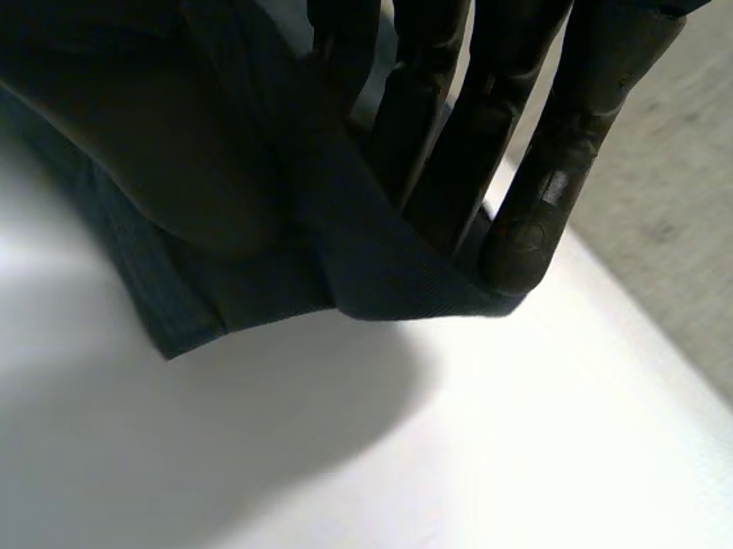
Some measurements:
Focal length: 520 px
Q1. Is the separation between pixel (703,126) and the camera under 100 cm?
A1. Yes

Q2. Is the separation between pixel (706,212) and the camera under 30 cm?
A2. No

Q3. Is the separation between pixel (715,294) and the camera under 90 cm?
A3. Yes

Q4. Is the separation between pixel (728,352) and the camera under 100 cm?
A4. Yes

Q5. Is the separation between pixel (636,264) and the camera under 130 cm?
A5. Yes

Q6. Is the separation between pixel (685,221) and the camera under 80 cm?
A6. Yes

